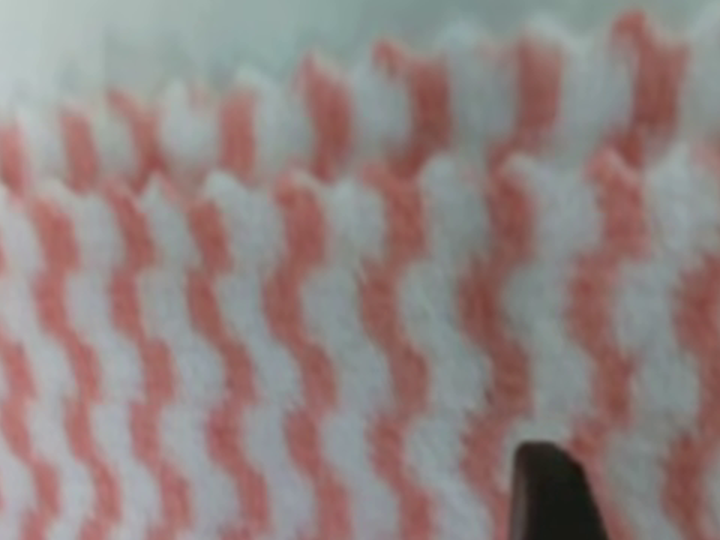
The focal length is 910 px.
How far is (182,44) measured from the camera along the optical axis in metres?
0.146

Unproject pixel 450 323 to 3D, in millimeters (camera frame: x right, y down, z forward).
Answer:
(14, 8, 144)

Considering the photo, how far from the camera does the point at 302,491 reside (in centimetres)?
15.8

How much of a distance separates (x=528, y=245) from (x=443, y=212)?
1.4 cm

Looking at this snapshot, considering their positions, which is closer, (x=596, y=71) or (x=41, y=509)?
(x=596, y=71)

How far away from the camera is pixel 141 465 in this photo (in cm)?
16.6

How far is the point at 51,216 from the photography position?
0.161 m

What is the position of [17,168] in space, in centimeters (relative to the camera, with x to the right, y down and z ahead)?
(-6.1, -1.8, 16.4)

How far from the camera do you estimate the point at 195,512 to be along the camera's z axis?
0.164 m

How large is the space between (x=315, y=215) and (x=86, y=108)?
4.5 cm

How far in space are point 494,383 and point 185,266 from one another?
0.055 meters

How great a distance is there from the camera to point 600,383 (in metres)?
0.138

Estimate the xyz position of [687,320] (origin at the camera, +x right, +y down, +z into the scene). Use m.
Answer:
(0.047, 0.007, 0.131)

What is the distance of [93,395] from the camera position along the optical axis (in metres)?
0.166

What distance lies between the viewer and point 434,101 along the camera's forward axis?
0.136 m

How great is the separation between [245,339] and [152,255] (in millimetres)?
22

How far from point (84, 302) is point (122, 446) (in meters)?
0.027

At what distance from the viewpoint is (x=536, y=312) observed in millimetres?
140

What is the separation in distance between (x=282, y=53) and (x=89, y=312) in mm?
58
